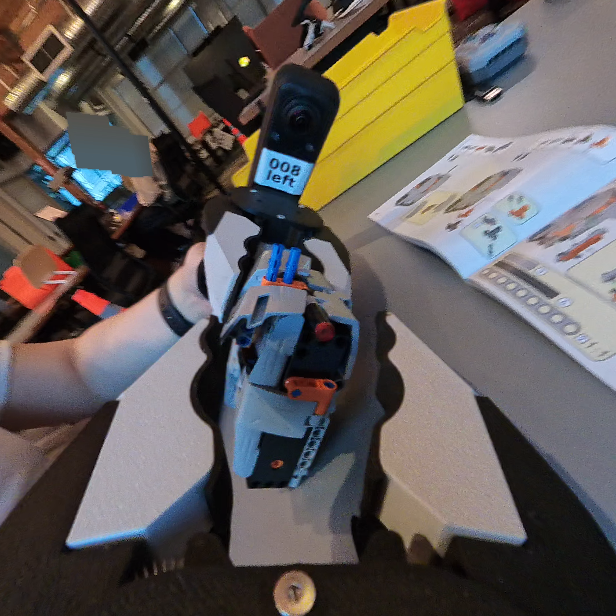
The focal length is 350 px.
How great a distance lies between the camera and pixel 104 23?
17.903ft

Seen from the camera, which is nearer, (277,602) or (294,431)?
(277,602)

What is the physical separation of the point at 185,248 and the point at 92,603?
164.24 inches

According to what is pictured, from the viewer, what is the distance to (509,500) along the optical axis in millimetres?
63

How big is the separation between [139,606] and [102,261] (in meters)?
2.68

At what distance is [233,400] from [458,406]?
0.13 m

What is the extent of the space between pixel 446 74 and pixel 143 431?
1.593ft

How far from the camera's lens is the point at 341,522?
0.556 feet

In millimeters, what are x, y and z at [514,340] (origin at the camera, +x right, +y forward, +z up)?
(110, 189, -19)

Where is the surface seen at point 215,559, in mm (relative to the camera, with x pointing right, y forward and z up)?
(-15, 52, -41)

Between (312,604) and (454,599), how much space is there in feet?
0.07

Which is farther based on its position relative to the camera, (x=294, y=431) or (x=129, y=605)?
(x=294, y=431)

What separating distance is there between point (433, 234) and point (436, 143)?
20.5cm

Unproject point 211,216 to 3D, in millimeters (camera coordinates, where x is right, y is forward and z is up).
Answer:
(-61, 229, 54)

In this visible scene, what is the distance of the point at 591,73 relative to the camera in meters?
0.33

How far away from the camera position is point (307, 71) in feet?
0.81

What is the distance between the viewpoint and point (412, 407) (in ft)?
0.28

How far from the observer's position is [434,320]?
23.3 centimetres

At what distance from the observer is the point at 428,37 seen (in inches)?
15.88

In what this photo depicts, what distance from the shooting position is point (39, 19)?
5.32m
